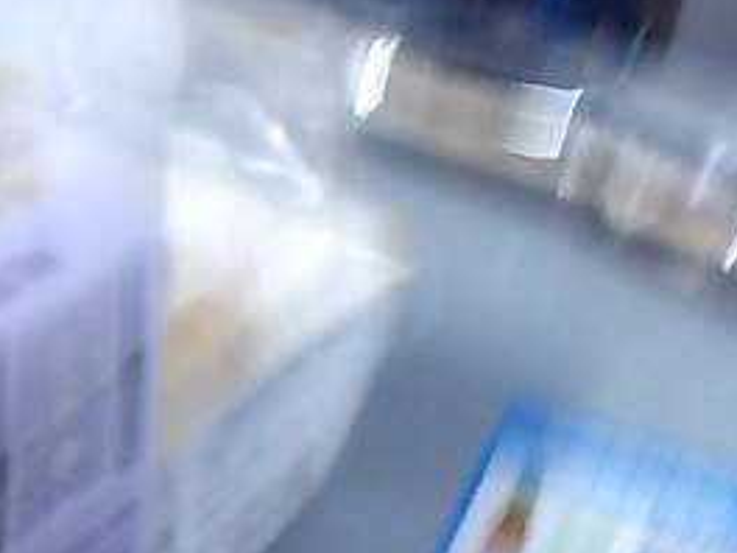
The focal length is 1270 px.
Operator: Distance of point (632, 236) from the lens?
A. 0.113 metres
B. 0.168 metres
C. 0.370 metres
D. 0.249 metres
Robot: D
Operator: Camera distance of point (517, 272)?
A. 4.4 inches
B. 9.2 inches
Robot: B
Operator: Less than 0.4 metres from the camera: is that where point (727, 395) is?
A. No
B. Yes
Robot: B
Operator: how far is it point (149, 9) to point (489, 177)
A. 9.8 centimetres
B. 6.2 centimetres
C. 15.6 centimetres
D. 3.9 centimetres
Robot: A
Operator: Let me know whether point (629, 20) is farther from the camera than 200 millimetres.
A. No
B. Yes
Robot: B
